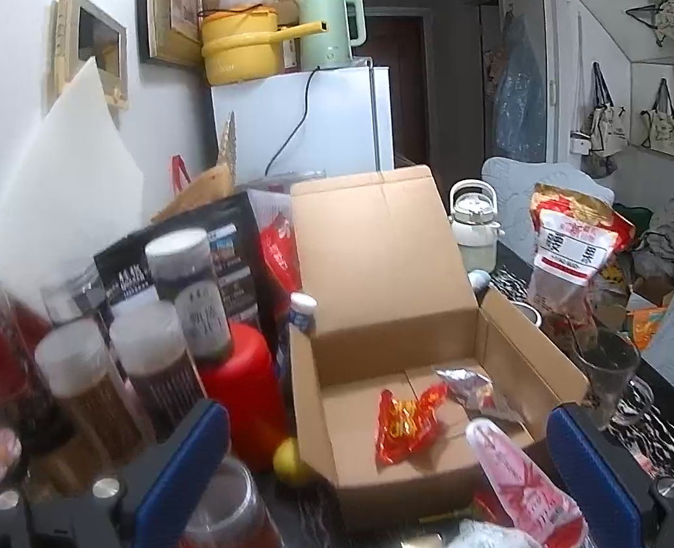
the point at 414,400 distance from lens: 494 millimeters
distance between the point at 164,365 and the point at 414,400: 332 millimeters
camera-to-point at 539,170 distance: 908 millimeters
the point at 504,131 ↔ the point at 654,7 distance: 1426 millimeters
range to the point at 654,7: 1468 millimeters
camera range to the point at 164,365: 276 millimeters
